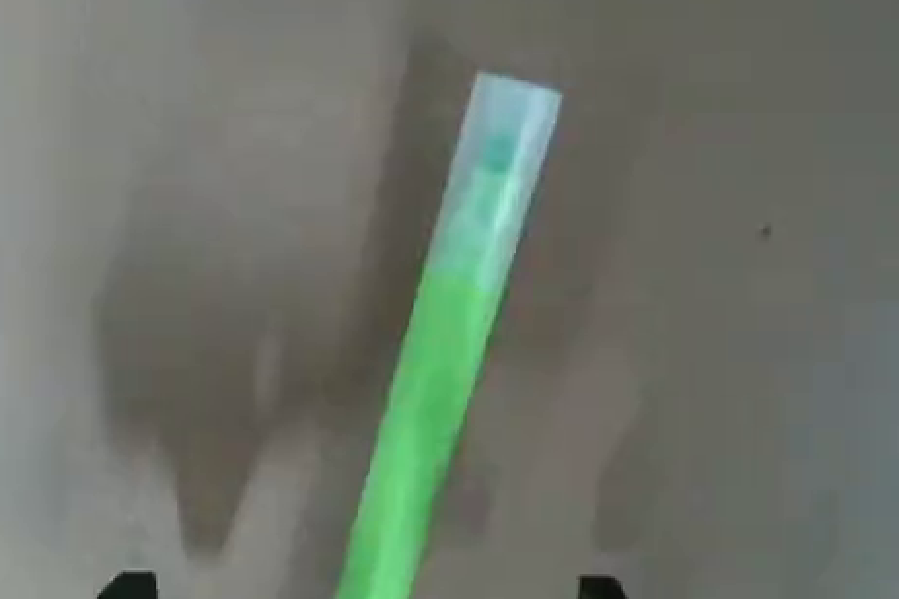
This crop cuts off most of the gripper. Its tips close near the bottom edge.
Input: How far do you have to raise or lower the gripper, in its own frame, to point straight at the green pen at pixel 429,432?
(A) up: 4 cm (B) down: 4 cm
Output: (A)
Input: From the wrist camera, does the green pen at pixel 429,432 show up left or right of the gripper?
(A) right (B) left
Output: (A)
Input: distance from camera to the green pen at pixel 429,432?
(A) 14 cm (B) 46 cm (C) 26 cm
Output: (A)
